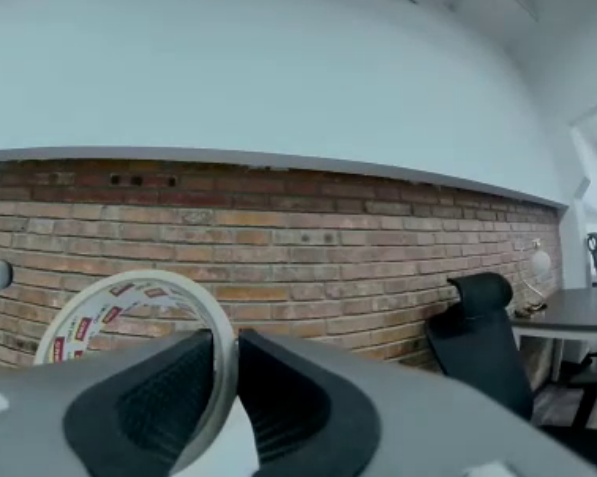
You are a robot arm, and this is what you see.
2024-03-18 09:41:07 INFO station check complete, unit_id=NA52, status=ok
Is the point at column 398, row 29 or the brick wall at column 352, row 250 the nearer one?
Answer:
The brick wall at column 352, row 250.
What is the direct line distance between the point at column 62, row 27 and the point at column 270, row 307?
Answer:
About 1489 mm.
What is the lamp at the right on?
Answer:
On the grey desk
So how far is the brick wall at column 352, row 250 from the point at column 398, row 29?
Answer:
About 1289 mm.
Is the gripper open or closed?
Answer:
The gripper is closed on the rim of the tape roll.
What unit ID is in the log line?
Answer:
The unit ID is NA52.
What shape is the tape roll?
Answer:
A round ring
